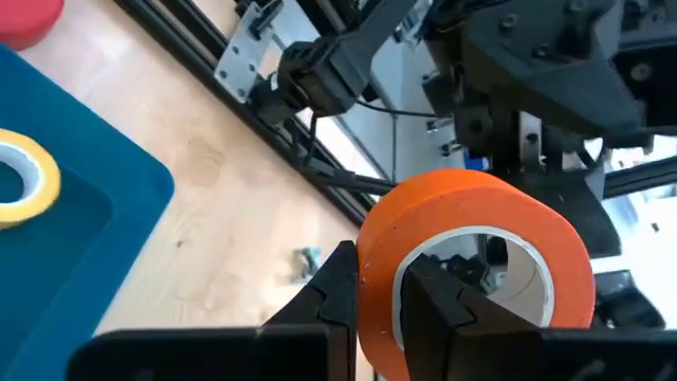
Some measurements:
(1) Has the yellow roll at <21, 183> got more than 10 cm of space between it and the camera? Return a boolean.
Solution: True
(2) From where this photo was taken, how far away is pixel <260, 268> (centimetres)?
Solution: From the viewpoint of this photo, pixel <260, 268> is 40.8 cm away.
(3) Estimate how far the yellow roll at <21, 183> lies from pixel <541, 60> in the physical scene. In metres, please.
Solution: Going straight from pixel <541, 60> to the yellow roll at <21, 183> covers 0.324 m.
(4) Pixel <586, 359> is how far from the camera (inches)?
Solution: From the viewpoint of this photo, pixel <586, 359> is 1.4 in away.
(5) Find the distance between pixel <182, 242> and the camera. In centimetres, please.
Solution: Looking through the camera, pixel <182, 242> is about 33.2 cm away.
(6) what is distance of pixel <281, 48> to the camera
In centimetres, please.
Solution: From where the picture was taken, pixel <281, 48> is about 53.9 cm away.
